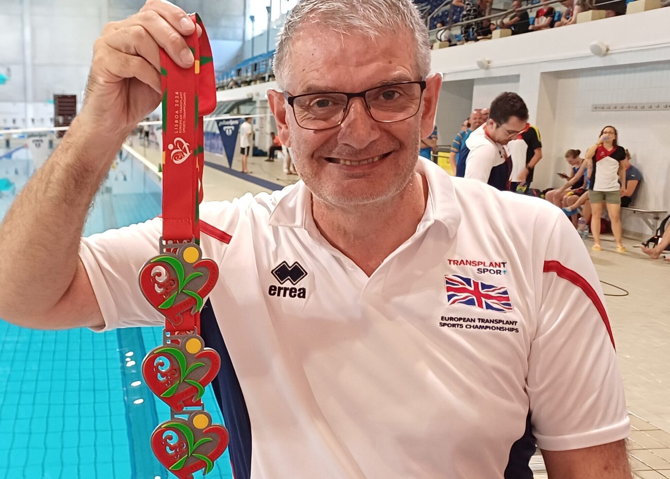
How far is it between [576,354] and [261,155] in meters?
21.6

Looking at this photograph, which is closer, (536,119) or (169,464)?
(169,464)

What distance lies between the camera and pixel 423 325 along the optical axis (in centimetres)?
116

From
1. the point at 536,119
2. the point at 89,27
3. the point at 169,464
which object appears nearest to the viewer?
the point at 169,464

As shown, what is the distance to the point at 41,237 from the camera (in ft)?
3.34

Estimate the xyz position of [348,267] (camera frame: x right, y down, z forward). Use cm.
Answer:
(3, 6, 122)

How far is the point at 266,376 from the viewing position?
1.19 metres

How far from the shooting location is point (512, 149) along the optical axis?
5861mm

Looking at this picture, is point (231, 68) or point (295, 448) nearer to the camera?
point (295, 448)

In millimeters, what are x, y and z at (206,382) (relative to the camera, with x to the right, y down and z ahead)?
(-209, 232, 996)

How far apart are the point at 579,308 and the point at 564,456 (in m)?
0.27

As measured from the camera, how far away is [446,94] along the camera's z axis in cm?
1386

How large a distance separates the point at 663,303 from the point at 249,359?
5.00 metres

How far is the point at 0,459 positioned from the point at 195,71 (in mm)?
2787

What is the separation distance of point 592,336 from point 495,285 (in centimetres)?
19

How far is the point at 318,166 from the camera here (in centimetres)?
117

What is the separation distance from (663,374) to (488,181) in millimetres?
1594

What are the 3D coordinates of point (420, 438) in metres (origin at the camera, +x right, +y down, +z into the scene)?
(0.15, 0.35, 1.10)

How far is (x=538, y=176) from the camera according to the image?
410 inches

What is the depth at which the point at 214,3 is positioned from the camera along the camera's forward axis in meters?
33.5

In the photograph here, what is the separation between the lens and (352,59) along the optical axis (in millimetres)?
1093

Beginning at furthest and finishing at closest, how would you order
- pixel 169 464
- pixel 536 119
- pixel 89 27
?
pixel 89 27 → pixel 536 119 → pixel 169 464

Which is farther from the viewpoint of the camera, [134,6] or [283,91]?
[134,6]
